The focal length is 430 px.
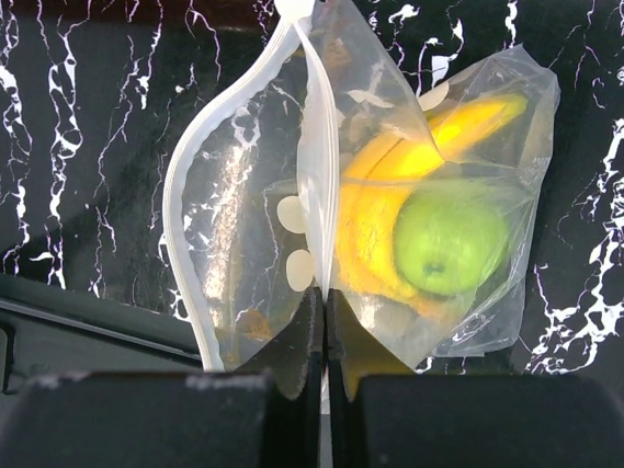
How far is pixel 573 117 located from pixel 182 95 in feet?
1.015

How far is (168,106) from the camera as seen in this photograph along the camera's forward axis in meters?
0.363

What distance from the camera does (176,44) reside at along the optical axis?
35.5cm

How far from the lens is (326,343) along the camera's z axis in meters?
0.102

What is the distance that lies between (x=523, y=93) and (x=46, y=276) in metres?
0.437

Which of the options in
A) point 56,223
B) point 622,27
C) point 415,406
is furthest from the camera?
point 56,223

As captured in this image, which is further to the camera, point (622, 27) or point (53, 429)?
point (622, 27)

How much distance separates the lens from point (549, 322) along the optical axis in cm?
34.1

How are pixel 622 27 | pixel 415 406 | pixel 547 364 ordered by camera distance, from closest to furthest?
pixel 415 406 < pixel 622 27 < pixel 547 364

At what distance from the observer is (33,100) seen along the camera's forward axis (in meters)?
0.380

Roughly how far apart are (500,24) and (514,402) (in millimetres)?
355

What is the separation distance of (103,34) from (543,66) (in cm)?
35.2

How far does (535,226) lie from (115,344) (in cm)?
38.2

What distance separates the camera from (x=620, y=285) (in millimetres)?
329

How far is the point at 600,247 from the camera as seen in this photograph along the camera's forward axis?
0.328m

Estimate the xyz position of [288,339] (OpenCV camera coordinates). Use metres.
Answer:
(-0.005, 0.024, 0.099)

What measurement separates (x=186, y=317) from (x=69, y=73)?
231mm

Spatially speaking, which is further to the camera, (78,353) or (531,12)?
(78,353)

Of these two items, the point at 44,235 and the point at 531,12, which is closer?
the point at 531,12

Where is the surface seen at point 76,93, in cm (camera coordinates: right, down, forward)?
(-20.0, -11.9, 37.3)

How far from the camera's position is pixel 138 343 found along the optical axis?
40.1cm

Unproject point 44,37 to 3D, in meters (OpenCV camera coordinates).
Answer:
(-0.225, -0.165, 0.371)

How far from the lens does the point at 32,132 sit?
384 mm
